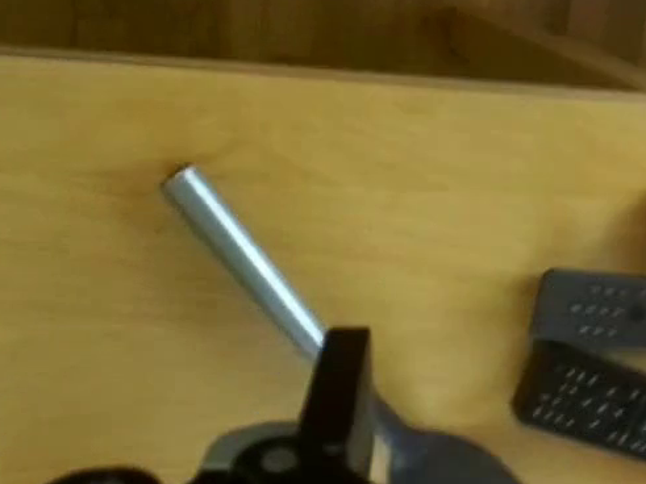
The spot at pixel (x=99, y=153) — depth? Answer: Estimated at 51.7 centimetres.
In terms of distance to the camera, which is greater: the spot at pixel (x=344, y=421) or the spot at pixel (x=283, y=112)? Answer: The spot at pixel (x=283, y=112) sits farther back.
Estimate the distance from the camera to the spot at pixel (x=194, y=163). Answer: Roughly 52.0 centimetres from the viewpoint.
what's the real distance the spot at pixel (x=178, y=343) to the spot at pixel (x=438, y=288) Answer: My estimate is 15.0 centimetres.
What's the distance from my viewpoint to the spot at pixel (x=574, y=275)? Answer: Around 53.2 centimetres.
